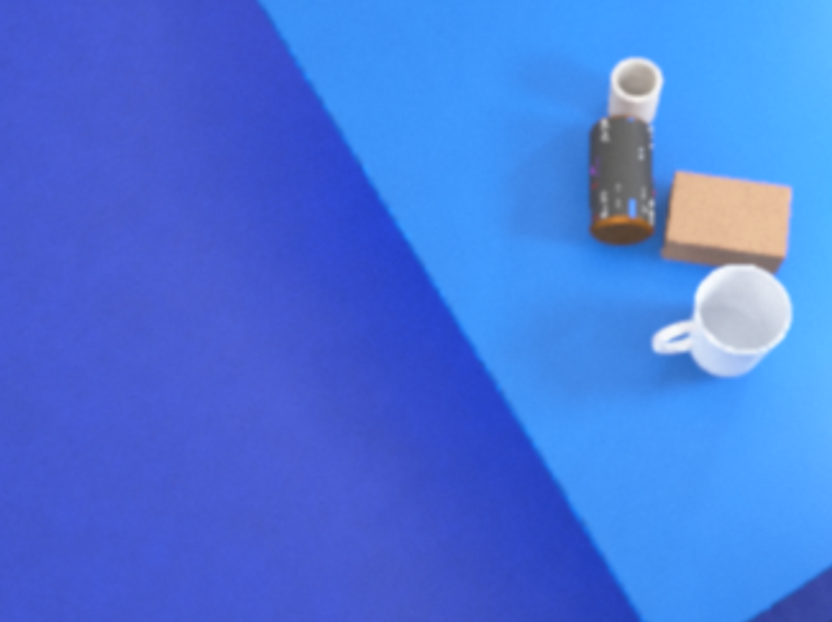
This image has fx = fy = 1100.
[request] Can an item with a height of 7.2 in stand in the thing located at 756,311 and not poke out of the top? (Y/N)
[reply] N
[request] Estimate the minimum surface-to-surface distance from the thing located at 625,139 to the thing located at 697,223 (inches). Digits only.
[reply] 0.5
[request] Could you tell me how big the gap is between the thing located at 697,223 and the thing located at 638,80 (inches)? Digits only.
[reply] 3.2
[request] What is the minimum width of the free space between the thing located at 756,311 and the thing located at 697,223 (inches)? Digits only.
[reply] 1.5
